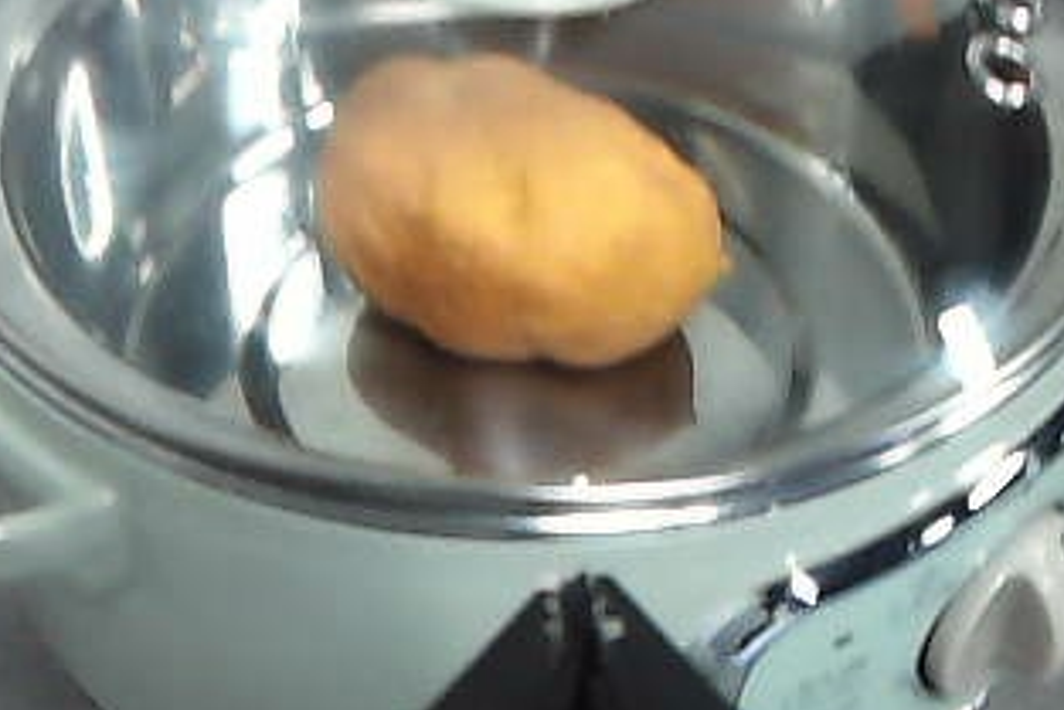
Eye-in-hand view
Query: How far is the orange-brown oval potato from where the picture was taken? (Unit: inches) Reply in plain English.
Result: The depth is 12.5 in.
Query: From this photo, how wide is the orange-brown oval potato? (Unit: inches) Reply in plain English.
Result: About 2.5 in across.
Query: How far off is the lid from whoever took this picture? (Unit: inches) Reply in plain English.
Result: I'd say 14.2 in.
